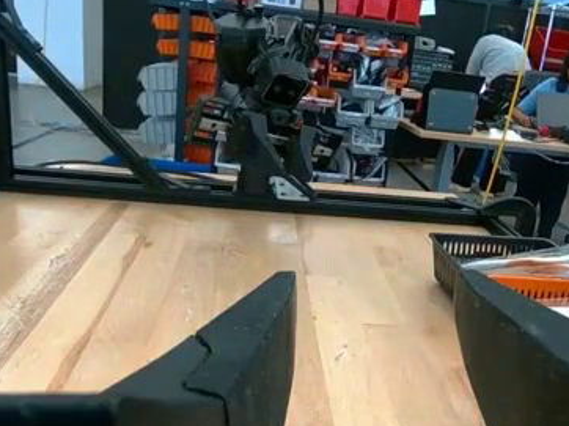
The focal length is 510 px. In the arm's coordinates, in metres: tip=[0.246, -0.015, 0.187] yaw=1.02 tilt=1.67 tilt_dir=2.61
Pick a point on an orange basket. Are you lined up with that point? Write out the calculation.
Orange basket: pixel (547, 290)
Spot straight below the gripper: below the image
Offset right in the image ≈ 0.219 m
Offset up in the image ≈ 0.350 m
Image right, in the arm's axes = (cos(yaw), sin(yaw)) = (cos(1.02), sin(1.02)) = (0.523, 0.852)
Image up, in the arm's axes = (-sin(yaw), cos(yaw)) = (-0.852, 0.523)
Move = offset right × image right + offset up × image up = 0.219 × (0.523, 0.852) + 0.350 × (-0.852, 0.523) = (-0.184, 0.370) m
New position = tip + move = (0.246, -0.015) + (-0.184, 0.370) = (0.062, 0.355) m
Distance to move = √((-0.184)² + 0.370²) = 0.413 m
Lined up (within 0.02 m)? 0.413 ≥ 0.02, so no
